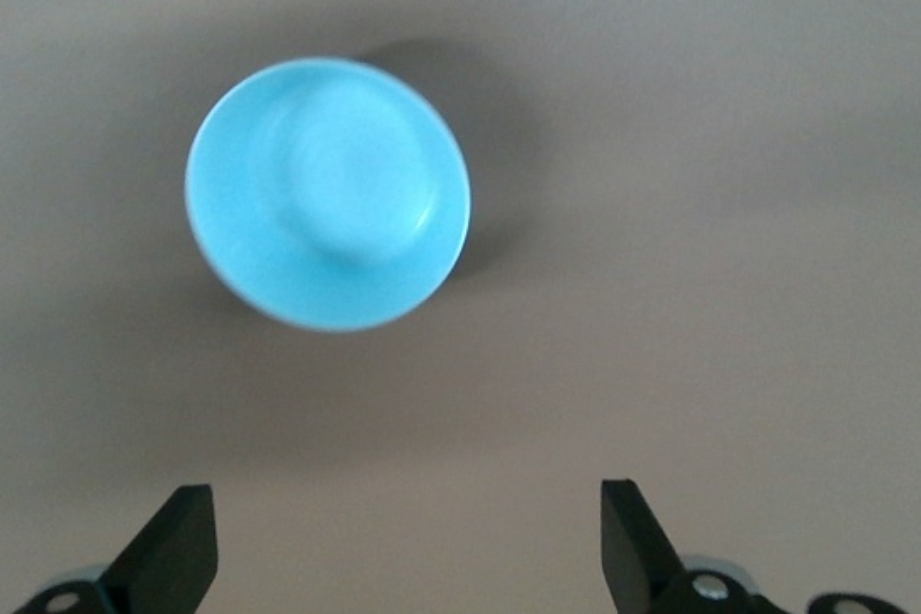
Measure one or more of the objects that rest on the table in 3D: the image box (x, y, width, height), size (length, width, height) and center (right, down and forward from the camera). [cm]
- light blue bowl: [185, 58, 285, 274], [12.0, 11.8, 3.7], [-5.9, -5.2, 30.1] cm

